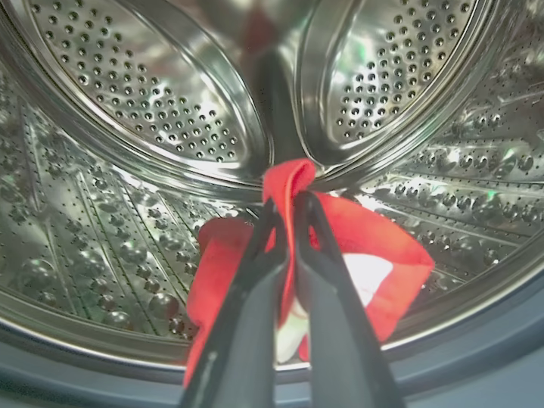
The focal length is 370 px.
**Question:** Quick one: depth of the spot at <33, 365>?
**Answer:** 19.6 centimeters

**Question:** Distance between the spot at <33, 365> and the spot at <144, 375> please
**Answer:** 5.8 centimeters

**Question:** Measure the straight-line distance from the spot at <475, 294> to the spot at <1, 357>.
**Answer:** 24.5 centimeters

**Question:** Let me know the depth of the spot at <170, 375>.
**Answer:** 23.3 centimeters

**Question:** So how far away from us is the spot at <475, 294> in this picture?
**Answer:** 20.4 centimeters

